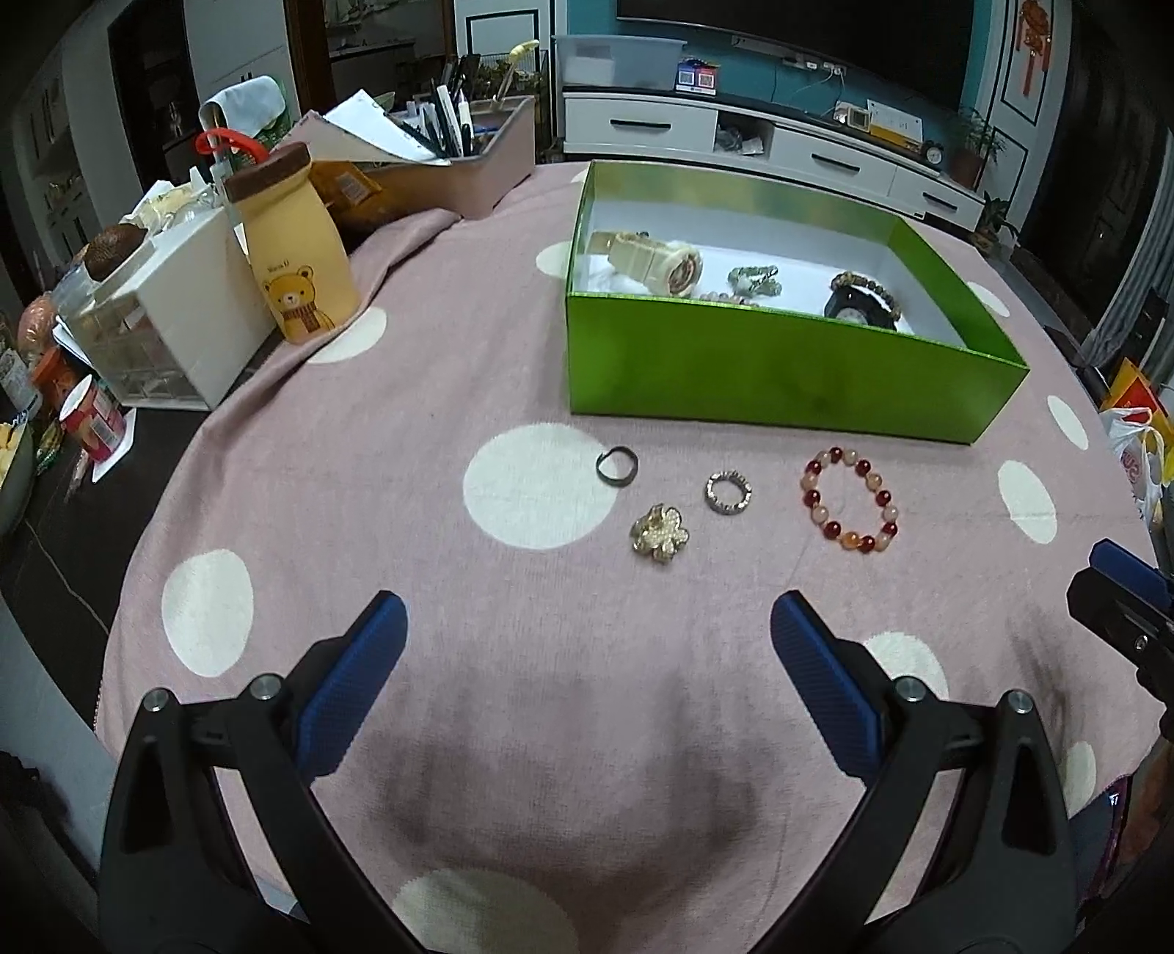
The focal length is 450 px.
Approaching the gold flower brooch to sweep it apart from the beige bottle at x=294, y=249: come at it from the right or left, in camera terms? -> left
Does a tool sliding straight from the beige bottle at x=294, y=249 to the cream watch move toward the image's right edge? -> yes
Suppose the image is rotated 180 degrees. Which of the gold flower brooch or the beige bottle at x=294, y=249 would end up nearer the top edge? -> the gold flower brooch
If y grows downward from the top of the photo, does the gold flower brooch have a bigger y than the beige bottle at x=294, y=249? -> yes
